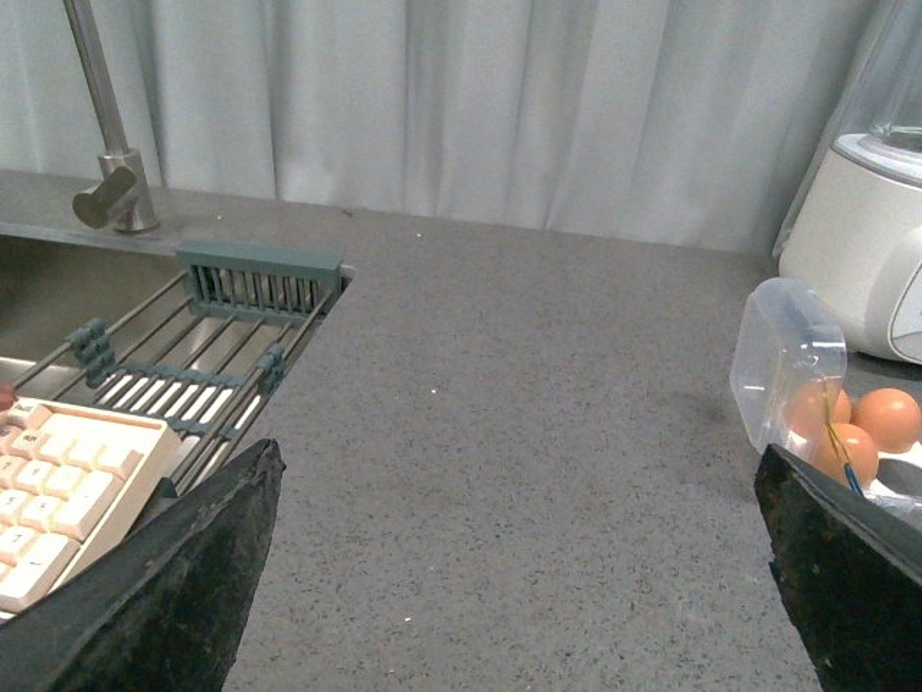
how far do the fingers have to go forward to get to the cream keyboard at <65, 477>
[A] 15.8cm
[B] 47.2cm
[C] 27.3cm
A
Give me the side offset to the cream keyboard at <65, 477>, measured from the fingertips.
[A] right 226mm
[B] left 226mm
B
